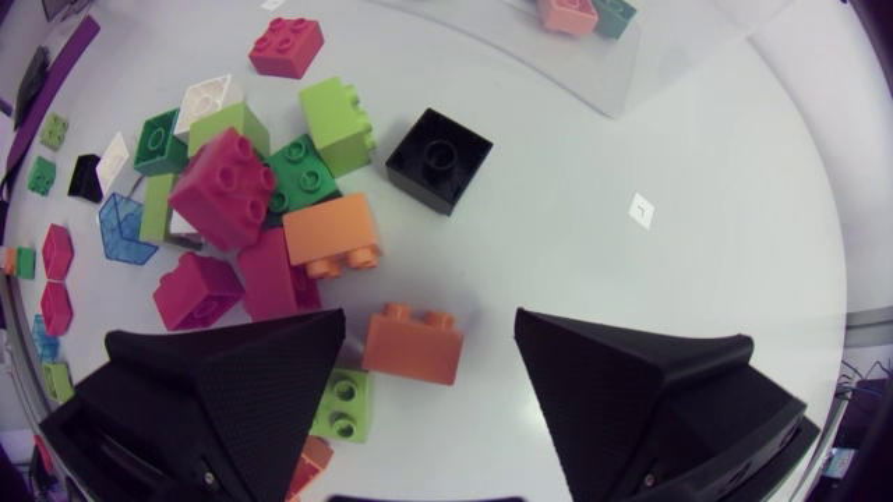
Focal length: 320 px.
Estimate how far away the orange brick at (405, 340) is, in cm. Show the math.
Physical size ≈ 3.1 cm
Edges: (367, 333), (460, 351)
Apparent size = √((460 − 367)² + (351 − 333)²) = 95 px
Distance = focal length × physical size / apparent size = 320 × 3.1 / 95 = 10.4 cm
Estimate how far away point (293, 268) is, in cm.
10.6
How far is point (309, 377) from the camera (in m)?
0.079
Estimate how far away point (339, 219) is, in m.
0.105
